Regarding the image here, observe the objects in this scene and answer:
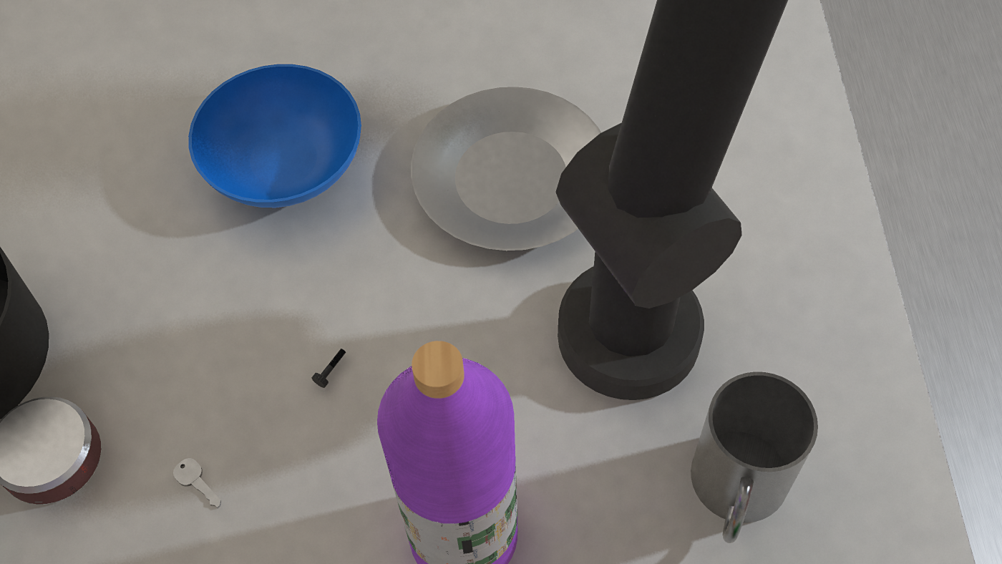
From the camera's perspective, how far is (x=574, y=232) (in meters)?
1.105

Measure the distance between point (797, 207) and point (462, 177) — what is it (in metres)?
0.317

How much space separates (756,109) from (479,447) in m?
0.581

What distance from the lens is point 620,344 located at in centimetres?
98.8

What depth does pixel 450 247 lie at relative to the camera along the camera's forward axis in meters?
1.100

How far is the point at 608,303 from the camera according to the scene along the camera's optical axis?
37.10 inches

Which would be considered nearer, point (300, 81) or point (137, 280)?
point (137, 280)

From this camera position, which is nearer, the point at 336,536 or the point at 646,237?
the point at 646,237

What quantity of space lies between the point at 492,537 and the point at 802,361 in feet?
1.116

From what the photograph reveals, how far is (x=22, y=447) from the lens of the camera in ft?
3.186

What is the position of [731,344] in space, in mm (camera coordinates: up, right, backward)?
(-55, 203, -1043)

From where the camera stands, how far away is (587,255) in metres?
1.093

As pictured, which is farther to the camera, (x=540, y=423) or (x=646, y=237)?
(x=540, y=423)

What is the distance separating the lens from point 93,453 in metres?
0.983

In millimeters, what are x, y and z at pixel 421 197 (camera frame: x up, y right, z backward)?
(79, -73, -1103)

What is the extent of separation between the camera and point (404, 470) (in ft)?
2.439

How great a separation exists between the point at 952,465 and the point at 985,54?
779 millimetres
